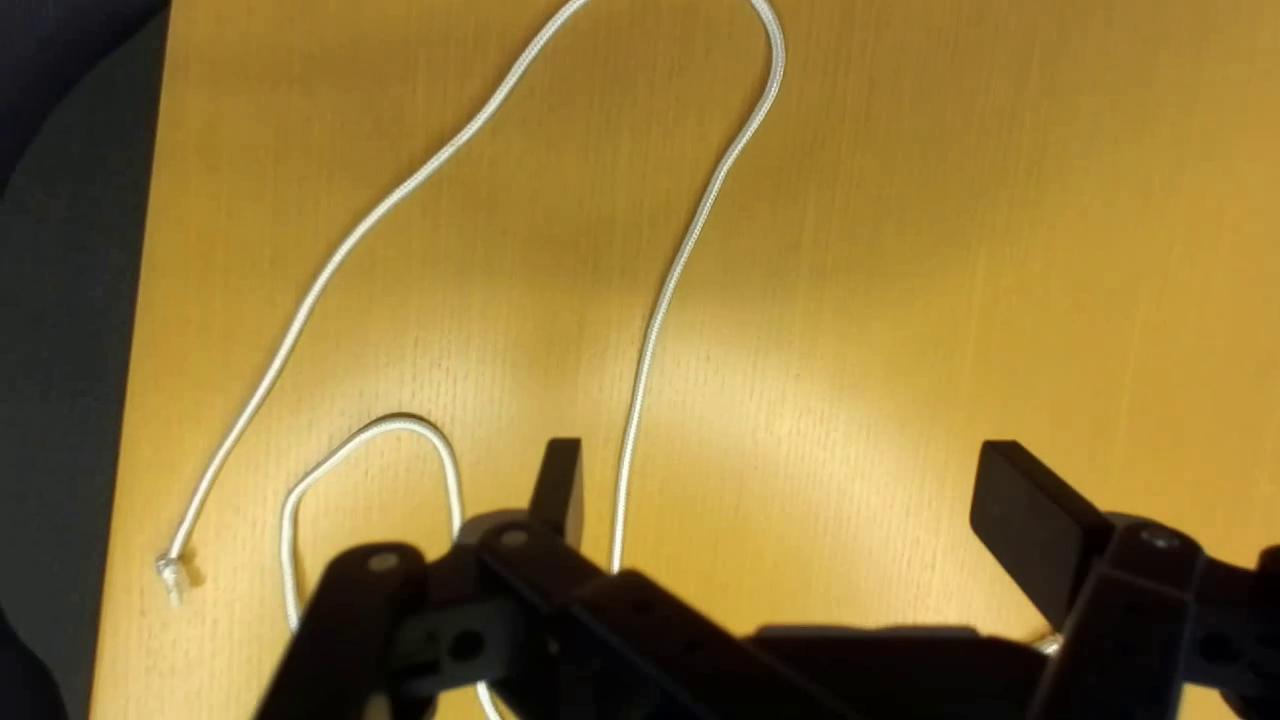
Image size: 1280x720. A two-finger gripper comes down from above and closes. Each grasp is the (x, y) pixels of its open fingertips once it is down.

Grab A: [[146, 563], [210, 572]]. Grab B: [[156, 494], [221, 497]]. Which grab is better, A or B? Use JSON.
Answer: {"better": "A", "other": "misses"}

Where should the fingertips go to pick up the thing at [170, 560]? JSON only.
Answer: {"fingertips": [[146, 552], [208, 555]]}

